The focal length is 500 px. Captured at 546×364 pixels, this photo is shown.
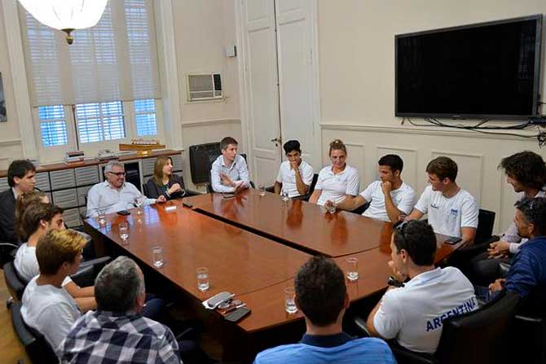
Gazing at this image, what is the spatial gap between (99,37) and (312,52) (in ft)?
9.07

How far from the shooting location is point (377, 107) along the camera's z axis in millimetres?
5277

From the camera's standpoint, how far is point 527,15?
393 centimetres

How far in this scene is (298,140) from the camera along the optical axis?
251 inches

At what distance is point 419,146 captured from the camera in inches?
193

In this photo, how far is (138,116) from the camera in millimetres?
6996

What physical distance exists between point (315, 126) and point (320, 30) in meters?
1.12

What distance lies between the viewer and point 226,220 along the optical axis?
399 centimetres

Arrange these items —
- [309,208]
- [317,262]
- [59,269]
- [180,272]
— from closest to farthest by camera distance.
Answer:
[317,262], [59,269], [180,272], [309,208]

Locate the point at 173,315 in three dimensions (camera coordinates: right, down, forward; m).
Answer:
(-0.75, 1.01, 3.74)

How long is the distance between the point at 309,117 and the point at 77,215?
3.09 meters

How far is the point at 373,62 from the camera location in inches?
206

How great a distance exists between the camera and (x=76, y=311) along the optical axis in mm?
2332

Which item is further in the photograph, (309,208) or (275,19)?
(275,19)

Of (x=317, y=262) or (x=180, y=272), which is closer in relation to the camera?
(x=317, y=262)

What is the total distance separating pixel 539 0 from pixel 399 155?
186 centimetres

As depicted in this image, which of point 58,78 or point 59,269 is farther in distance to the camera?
point 58,78

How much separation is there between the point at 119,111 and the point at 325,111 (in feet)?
9.53

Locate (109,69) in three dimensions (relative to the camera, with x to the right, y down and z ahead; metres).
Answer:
(-2.15, -1.48, 6.53)

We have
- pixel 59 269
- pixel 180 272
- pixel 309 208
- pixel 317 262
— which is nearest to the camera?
pixel 317 262

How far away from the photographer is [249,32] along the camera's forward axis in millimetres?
6812

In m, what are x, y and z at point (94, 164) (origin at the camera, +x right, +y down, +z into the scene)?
(-2.20, -0.22, 6.10)

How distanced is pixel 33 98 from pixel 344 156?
3.95 meters
